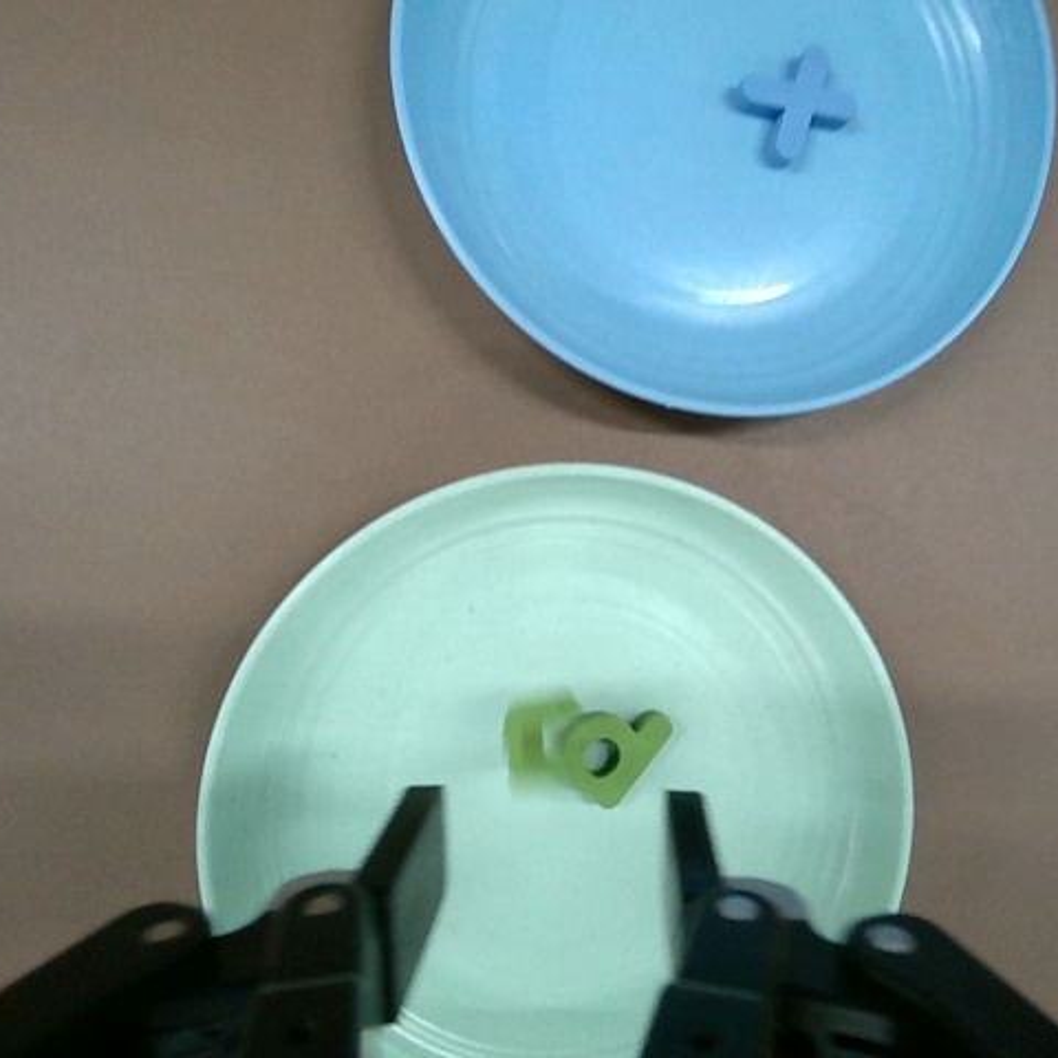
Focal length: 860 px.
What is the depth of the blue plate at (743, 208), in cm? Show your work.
Actual span: about 18.3 cm
Edge pixels: (430, 208), (1037, 208)
Span in the image = 1037 - 430 = 607 px
Distance from the camera = focal length * actual span / span in the image = 860 * 18.3 / 607 = 25.9 cm
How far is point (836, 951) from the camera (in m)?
0.115
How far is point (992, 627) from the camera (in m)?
0.283
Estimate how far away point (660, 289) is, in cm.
26.3
